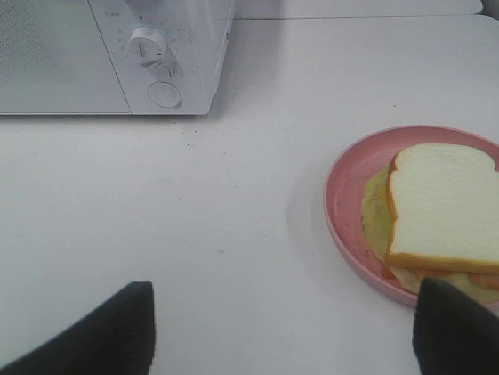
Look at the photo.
Q: lateral offset of the pink plate located at <343, 183> from the end effector's fingertips. Report lengths in centimeters. No need to be exact. Digits only. Use signs: + is left.
Answer: -7
Measured only along the gripper's pointing direction, how far away from the fingertips is the pink plate located at <343, 183> (centimeters)? No need to be exact. Digits only.
Answer: 32
